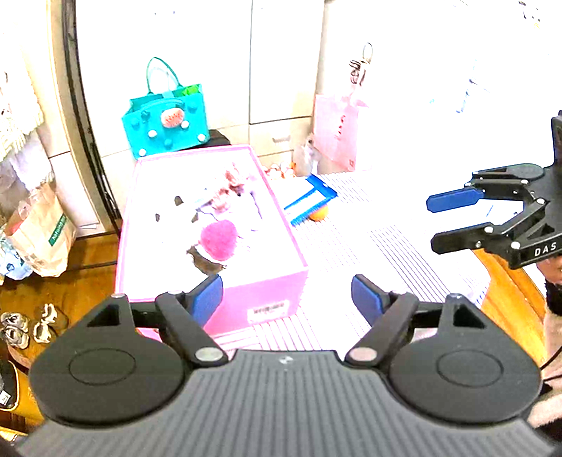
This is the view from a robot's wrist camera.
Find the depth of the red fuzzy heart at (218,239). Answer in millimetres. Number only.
389
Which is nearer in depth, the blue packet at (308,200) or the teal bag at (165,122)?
blue packet
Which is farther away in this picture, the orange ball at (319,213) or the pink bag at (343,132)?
pink bag
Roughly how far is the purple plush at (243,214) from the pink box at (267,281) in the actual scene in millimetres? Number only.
202
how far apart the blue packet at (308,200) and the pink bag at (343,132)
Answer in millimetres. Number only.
643
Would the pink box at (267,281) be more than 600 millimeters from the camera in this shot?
no
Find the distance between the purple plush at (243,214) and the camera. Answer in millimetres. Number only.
439
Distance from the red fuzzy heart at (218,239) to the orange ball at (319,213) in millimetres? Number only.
190
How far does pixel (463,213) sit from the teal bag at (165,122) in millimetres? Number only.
1460
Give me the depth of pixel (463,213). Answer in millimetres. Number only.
1183
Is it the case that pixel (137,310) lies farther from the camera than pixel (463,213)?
no
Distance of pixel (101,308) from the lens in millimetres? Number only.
75
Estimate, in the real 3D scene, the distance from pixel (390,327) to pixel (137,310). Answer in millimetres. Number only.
91
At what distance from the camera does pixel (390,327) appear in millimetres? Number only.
72
